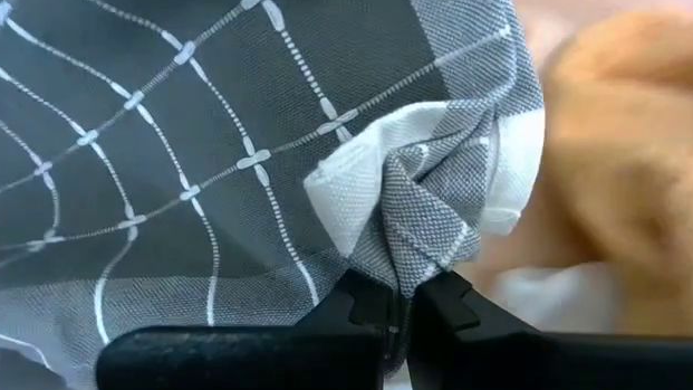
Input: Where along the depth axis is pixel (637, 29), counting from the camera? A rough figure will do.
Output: 7 in.
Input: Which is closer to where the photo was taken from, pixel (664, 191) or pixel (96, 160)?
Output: Pixel (664, 191).
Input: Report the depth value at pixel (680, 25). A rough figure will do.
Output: 6 in.
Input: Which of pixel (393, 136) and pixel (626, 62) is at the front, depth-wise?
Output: Pixel (393, 136).
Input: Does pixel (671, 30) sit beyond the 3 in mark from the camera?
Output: Yes.
